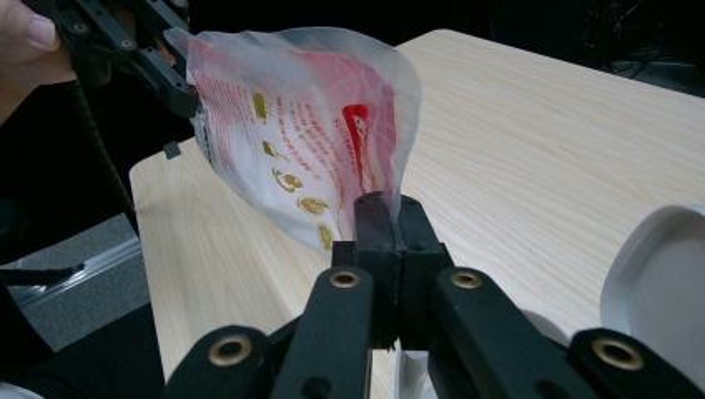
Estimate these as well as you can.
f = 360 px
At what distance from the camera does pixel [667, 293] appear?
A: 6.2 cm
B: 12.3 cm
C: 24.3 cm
B: 12.3 cm
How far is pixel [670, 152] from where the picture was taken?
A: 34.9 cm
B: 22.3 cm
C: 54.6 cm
A: 34.9 cm
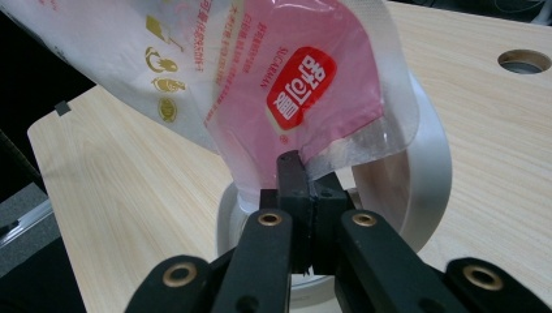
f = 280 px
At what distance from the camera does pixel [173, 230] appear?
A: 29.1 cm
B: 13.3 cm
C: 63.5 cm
A: 29.1 cm
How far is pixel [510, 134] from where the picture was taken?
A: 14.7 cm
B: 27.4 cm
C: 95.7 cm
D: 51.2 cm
B: 27.4 cm
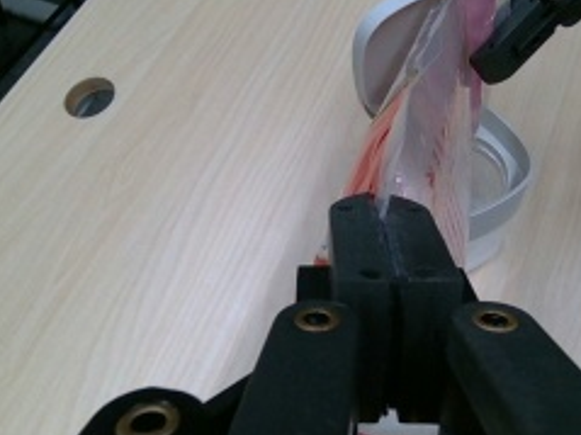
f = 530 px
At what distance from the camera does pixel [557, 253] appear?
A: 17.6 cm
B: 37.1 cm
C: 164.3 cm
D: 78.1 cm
B: 37.1 cm
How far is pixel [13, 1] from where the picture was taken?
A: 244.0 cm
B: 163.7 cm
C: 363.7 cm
B: 163.7 cm
